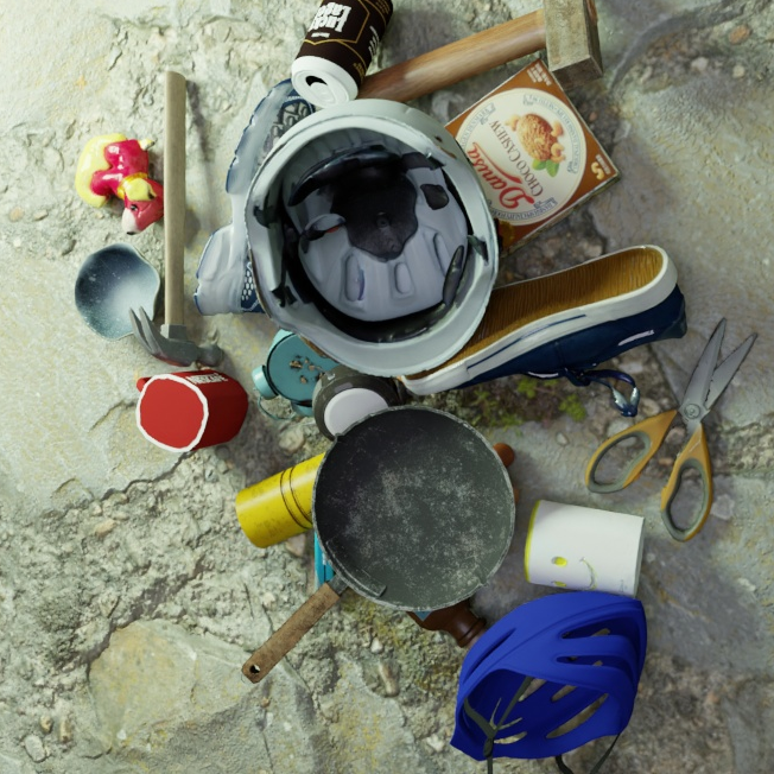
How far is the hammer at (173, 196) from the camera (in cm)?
120.2
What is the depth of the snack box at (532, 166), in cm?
109.7
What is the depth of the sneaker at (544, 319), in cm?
108.2
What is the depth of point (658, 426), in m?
1.058
